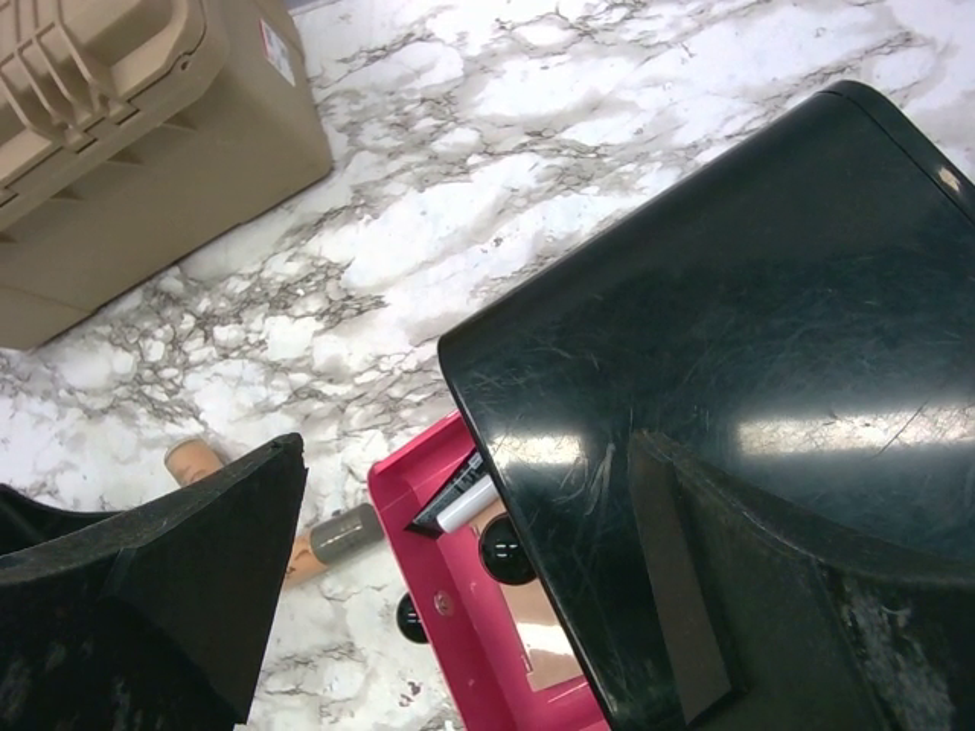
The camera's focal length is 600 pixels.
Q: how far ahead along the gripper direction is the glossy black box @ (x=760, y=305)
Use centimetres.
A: 6.7
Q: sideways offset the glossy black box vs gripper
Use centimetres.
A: right 9.8
